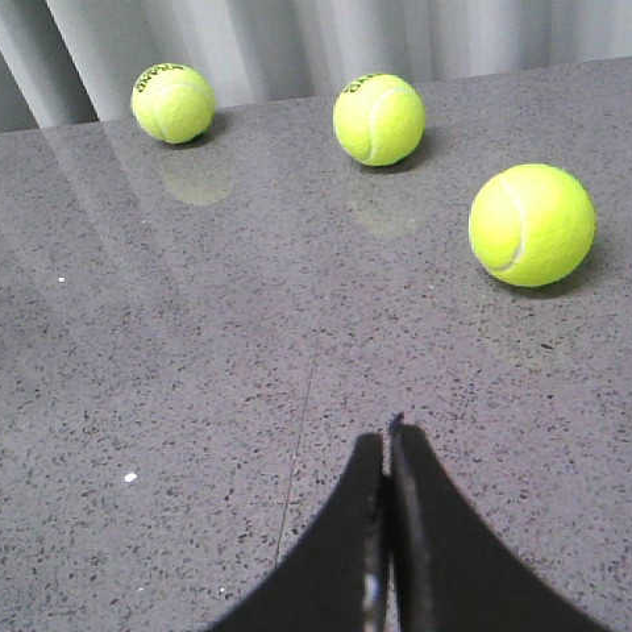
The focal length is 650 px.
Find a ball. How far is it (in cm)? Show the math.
Location: (533, 216)
Endpoints: (469, 225), (595, 225)
Span in the image = 595 - 469 = 126 px
Physical span ≈ 6.6 cm
Distance = focal length * physical span / span in the image = 650 * 6.6 / 126 = 34.0 cm
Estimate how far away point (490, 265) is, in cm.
35.5
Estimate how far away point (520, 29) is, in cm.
59.9
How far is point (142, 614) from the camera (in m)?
0.256
